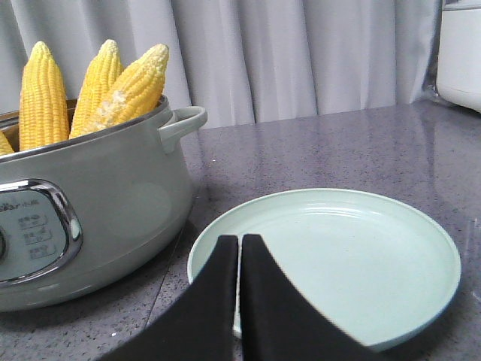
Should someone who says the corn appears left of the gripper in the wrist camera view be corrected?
no
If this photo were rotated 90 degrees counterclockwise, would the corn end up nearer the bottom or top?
bottom
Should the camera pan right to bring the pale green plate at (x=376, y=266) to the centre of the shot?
yes
